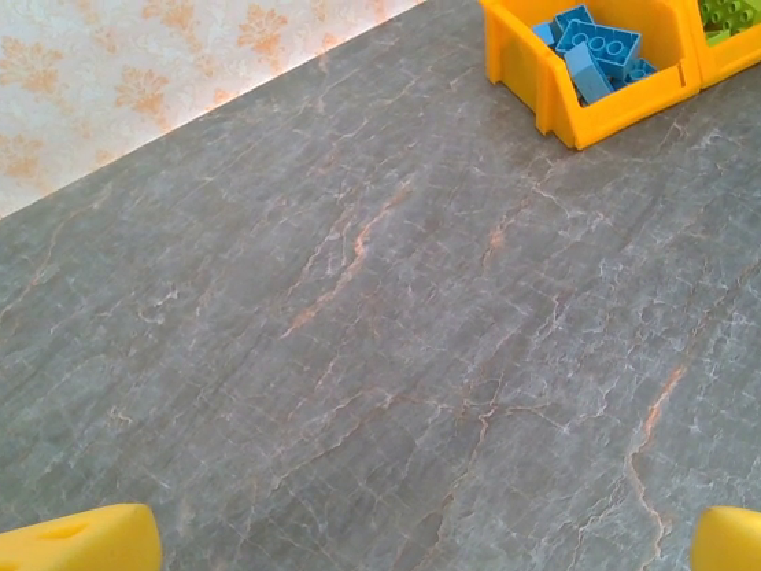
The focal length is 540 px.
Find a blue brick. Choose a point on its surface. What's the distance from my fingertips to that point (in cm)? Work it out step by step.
Where the fingertips would meet: pixel (423, 530), depth ≈ 9.4 cm
Blue brick: pixel (586, 74), depth ≈ 43.3 cm
Ahead = object depth − fingertip depth = 43.3 − 9.4 = 33.9 cm
Right of the fingertips ≈ 13.6 cm
Down from the fingertips ≈ -24.1 cm
Total distance = √(ahead² + right² + down²) = √(33.9² + 13.6² + (-24.1)²) = 43.8 cm
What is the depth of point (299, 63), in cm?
60.6
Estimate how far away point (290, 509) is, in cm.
34.8
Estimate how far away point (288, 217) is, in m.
0.48
